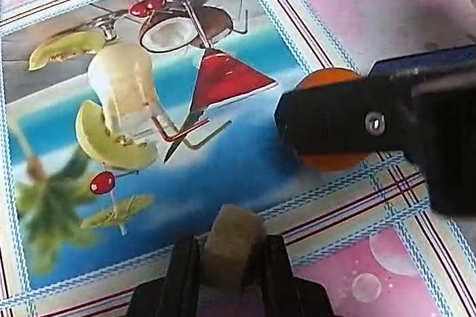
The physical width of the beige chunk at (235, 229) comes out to 13 mm.
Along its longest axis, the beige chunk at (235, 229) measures 24 mm.
